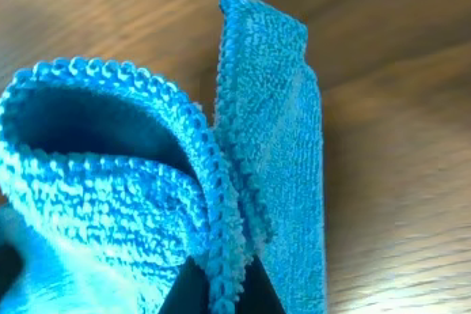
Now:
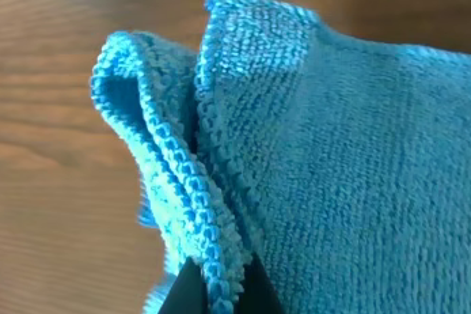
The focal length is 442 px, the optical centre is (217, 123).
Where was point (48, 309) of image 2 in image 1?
out of view
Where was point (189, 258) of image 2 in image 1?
on the gripper
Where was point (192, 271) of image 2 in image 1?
on the gripper
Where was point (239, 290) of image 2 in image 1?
on the gripper
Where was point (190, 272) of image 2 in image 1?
on the gripper
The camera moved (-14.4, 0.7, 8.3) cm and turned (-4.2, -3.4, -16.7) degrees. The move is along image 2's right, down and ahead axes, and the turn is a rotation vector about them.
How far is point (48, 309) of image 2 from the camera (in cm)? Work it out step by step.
Match in image 1: out of view, so can't triangulate
Estimated depth: about 25.5 cm
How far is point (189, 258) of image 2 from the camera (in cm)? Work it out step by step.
Match in image 1: it moves with the camera, so can't triangulate
Estimated depth: about 8.4 cm
